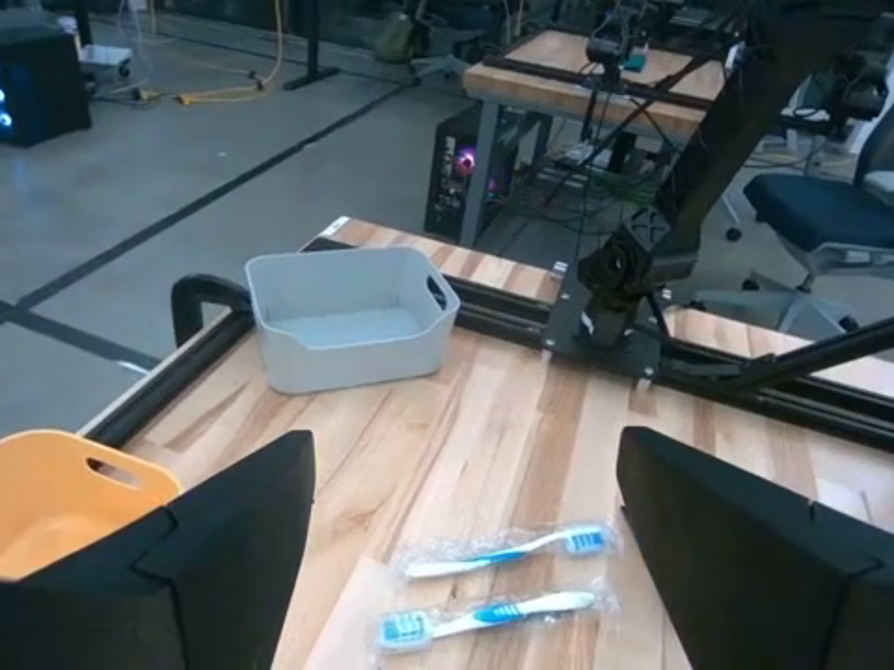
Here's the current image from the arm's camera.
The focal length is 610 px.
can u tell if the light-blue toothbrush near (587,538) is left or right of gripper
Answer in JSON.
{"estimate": "right"}
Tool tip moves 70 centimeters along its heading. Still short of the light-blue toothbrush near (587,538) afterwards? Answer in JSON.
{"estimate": false}
